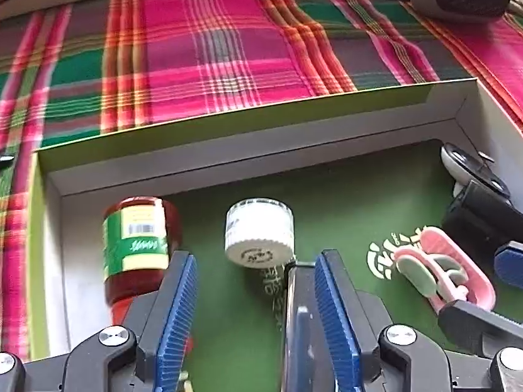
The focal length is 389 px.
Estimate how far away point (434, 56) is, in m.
0.280
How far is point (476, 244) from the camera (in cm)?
16.1
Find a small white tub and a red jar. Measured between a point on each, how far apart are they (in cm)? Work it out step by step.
Small white tub: pixel (258, 234), depth ≈ 14.1 cm
Red jar: pixel (136, 243), depth ≈ 13.0 cm
Gap across the image ≈ 4.3 cm
Depth gap = 14.1 - 13.0 = 1.1 cm
Total distance = √(gap across the image² + depth gap²) = √(4.3² + 1.1²) = 4.4 cm
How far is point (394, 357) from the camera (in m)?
0.073
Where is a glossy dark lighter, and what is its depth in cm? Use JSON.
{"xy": [303, 369], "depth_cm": 12.4}
